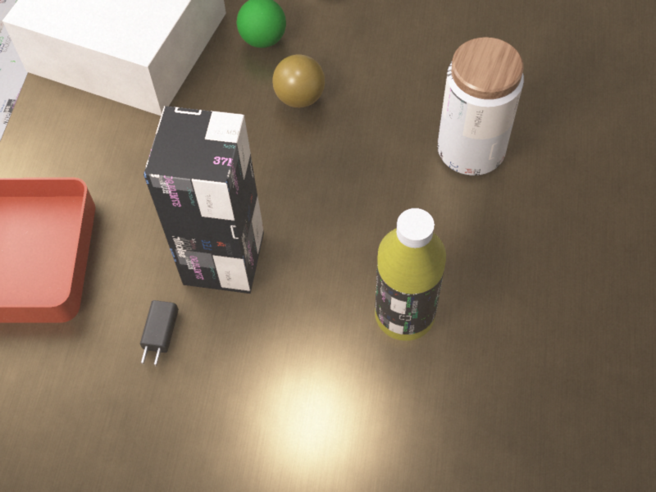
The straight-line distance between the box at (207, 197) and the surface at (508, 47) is 33.3 cm.
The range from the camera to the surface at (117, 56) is 95.2 cm.
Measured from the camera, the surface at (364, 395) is 85.2 cm away.
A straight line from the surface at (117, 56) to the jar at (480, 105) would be 38.1 cm long.
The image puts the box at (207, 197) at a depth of 75.5 cm.
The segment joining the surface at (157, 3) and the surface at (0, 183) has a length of 25.5 cm.
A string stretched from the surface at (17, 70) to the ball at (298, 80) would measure 116.6 cm.
